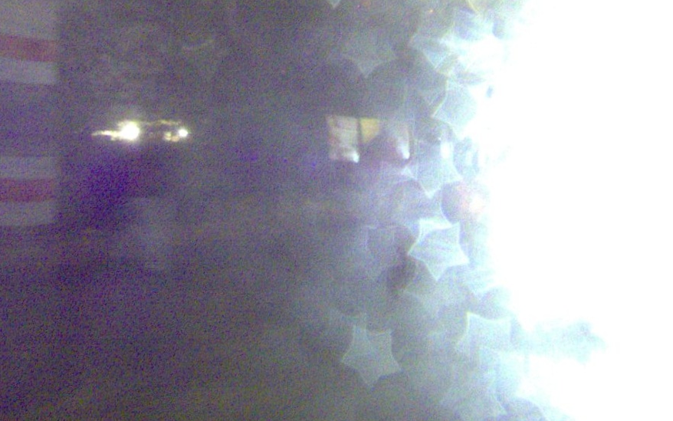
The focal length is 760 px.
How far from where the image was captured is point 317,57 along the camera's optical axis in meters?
15.7

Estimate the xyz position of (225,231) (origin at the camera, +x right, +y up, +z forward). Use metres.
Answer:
(-1.56, -0.29, 10.80)

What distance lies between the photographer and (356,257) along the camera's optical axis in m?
9.47

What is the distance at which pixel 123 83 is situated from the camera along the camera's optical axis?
1306 centimetres

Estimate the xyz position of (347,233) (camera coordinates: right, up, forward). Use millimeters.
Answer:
(150, -321, 11719)

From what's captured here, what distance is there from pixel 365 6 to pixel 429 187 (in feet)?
19.0

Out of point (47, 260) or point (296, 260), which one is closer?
point (47, 260)

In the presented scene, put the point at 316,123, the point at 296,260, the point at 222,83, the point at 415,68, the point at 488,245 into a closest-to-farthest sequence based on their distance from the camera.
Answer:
1. the point at 296,260
2. the point at 488,245
3. the point at 222,83
4. the point at 316,123
5. the point at 415,68

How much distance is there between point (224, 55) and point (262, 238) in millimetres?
4248

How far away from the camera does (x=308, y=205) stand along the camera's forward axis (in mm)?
13625

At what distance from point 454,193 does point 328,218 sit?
261 inches

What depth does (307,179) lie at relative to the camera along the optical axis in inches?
547

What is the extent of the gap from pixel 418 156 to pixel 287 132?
757 cm

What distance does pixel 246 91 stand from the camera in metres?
12.3

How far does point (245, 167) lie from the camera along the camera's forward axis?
12221 mm

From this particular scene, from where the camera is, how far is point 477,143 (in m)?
21.0

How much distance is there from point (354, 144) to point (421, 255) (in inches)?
217

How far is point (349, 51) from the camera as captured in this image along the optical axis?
565 inches

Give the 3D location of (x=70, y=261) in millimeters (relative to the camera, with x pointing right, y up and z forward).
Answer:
(-2857, -561, 7968)

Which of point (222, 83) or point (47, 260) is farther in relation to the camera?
point (222, 83)

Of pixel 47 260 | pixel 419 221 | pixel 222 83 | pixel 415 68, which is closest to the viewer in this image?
pixel 47 260

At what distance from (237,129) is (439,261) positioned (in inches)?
168

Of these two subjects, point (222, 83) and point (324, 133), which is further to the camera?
point (324, 133)
